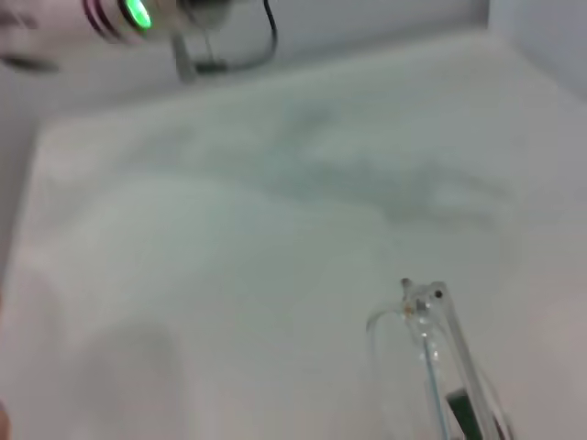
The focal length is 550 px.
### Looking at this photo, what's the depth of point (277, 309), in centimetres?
42.2

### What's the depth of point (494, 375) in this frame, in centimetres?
36.0

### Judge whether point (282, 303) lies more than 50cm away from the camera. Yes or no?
No.

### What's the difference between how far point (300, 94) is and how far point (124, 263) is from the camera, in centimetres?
24.1

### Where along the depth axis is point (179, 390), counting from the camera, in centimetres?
37.6

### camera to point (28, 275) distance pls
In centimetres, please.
49.9

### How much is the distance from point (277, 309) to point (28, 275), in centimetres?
23.7

